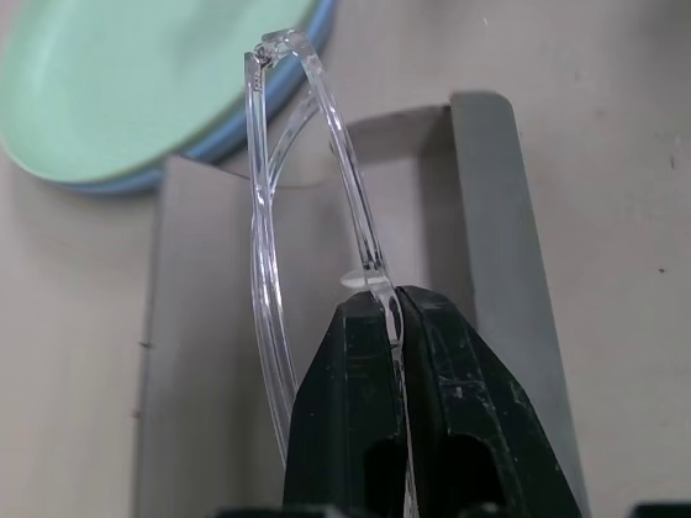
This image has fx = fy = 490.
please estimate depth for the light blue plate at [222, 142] 7.3 inches
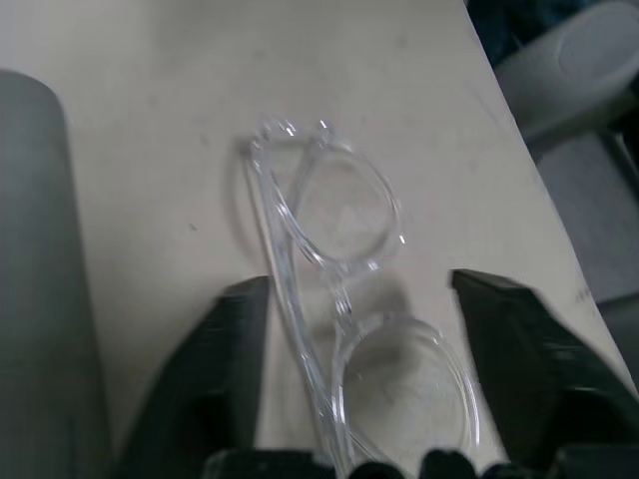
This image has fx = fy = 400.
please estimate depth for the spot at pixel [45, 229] 4.1 inches
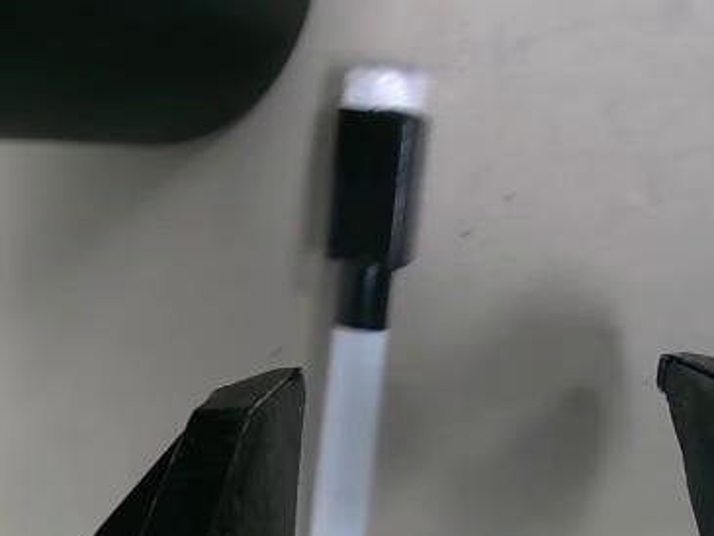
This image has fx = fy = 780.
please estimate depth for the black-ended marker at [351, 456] 4.9 inches
